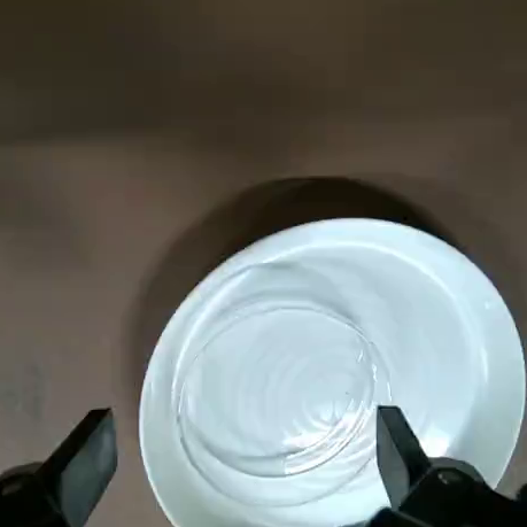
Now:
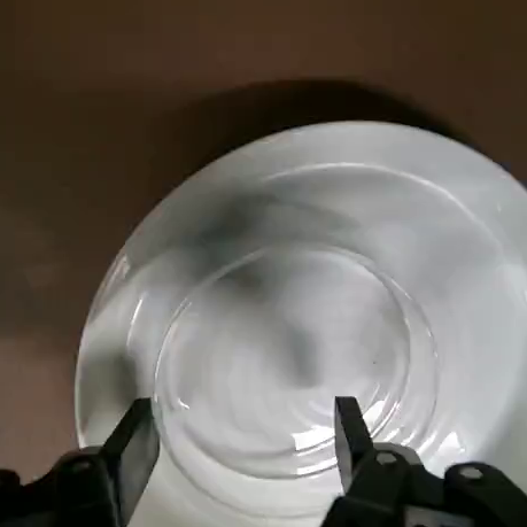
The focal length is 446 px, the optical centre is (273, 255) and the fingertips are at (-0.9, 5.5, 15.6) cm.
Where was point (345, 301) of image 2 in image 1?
[328, 347]
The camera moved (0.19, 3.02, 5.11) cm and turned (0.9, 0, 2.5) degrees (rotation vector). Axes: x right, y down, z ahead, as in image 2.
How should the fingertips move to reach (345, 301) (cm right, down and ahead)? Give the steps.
In image 1: (328, 347)
Lens distortion: small
Without the rotation = (328, 347) rotated by (-0.9, 0, -2.5) degrees = (332, 352)
Shift in y = 352 − 301 = 51 px
Pixels from centre = 352 − 255 = 97 px
Depth = (focal length × move down − pixels from centre × move ahead) / shift = (446 × 3.02 − 97 × 5.11) / 51 = (1346.92 − 495.67) / 51 = 851.25 / 51 = 16.7 cm
Right of the camera = (x − centre x) × depth / focal length = (345 − 273) × 16.7 / 446 = 2.7 cm
Down from the camera = (y − centre y) × depth / focal length = (301 − 255) × 16.7 / 446 = 1.7 cm
From the fingertips = (right, down, depth) − fingertips = (2.7, 1.7, 16.7) − (-0.9, 5.5, 15.6) = (3.6, -3.8, 1.1) cm
Between the fingers? no
